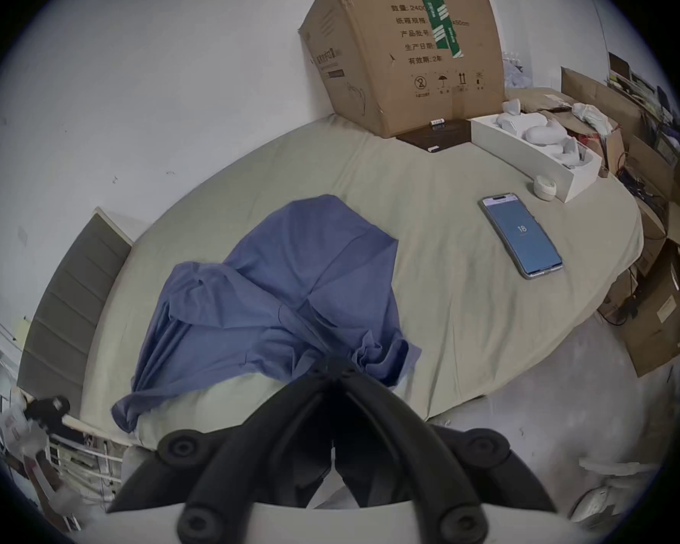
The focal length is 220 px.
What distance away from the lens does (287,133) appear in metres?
0.912

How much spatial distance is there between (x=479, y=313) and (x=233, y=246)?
461 mm

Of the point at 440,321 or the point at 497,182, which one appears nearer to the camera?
the point at 440,321

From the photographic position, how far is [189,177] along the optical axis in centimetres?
92.3

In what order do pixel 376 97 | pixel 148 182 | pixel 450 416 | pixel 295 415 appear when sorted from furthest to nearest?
pixel 148 182, pixel 376 97, pixel 450 416, pixel 295 415

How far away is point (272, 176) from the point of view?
0.598 metres

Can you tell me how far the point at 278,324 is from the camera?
0.267 m

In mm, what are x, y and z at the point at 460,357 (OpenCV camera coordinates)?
(125, 88, 193)

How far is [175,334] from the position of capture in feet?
1.064

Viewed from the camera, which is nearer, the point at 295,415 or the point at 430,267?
the point at 295,415

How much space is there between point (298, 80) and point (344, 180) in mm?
806

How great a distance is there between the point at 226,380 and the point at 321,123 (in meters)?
1.005

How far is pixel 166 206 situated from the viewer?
0.974 metres

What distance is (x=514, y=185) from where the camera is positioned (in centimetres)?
29.4

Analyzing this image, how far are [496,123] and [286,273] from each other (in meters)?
0.545

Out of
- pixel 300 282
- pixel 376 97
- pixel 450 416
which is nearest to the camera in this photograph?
pixel 450 416

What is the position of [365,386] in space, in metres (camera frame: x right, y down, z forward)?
(0.010, 0.046, 0.079)

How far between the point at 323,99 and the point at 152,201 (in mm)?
1126

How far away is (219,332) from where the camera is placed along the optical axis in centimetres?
29.7

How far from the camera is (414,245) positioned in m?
0.291

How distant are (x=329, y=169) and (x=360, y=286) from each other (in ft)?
1.217

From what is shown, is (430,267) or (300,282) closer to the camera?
(430,267)

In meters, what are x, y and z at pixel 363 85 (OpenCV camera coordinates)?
(0.073, -0.518, 0.455)
